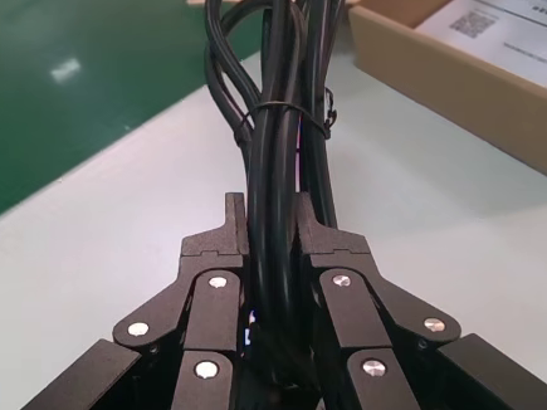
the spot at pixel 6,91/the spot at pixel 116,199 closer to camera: the spot at pixel 116,199
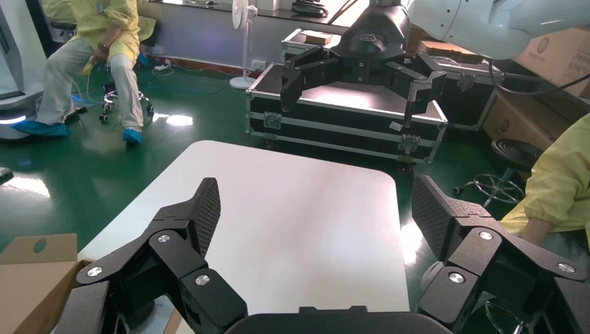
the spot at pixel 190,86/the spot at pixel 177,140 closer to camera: the spot at pixel 177,140
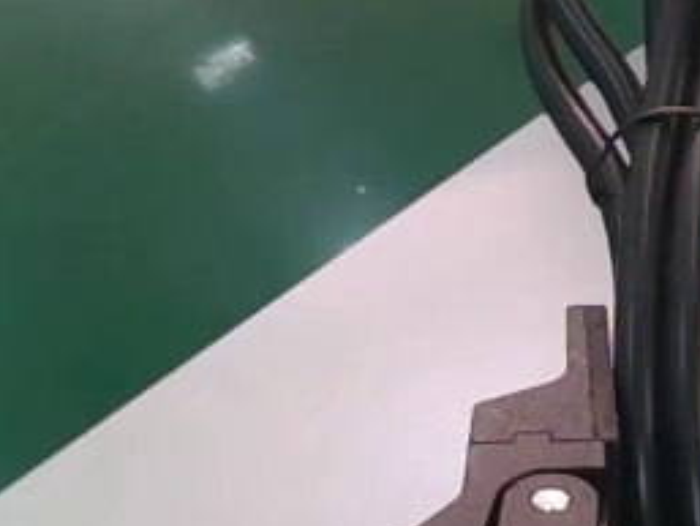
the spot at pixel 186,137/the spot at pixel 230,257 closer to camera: the spot at pixel 230,257
